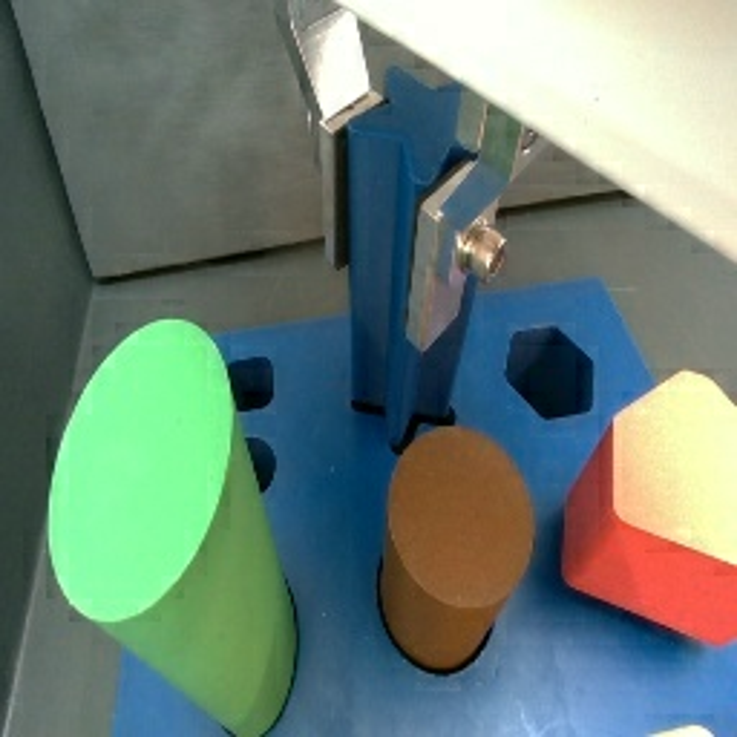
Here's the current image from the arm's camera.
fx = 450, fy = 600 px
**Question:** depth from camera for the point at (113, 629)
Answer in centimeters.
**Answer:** Looks like 6.6 centimeters.

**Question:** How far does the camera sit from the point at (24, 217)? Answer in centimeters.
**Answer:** 25.8 centimeters, roughly.

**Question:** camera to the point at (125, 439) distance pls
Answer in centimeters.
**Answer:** Depth: 7.7 centimeters.

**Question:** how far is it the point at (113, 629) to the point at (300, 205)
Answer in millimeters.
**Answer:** Roughly 276 millimeters.

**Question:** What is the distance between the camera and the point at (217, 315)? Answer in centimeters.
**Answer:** The point at (217, 315) sits about 29.6 centimeters away.

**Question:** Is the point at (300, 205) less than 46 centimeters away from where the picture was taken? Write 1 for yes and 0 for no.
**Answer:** 1

